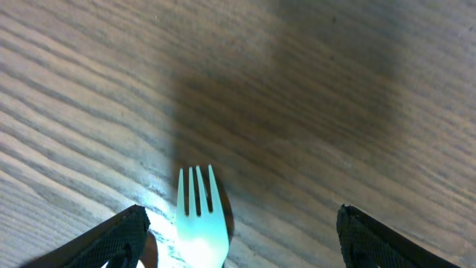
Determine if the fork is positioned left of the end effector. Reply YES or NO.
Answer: YES
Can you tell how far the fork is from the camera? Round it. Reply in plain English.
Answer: The z-distance from the camera to the fork is 12 centimeters.
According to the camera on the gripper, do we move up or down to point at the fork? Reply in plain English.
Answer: In image space, the end effector points at the fork after moving down.
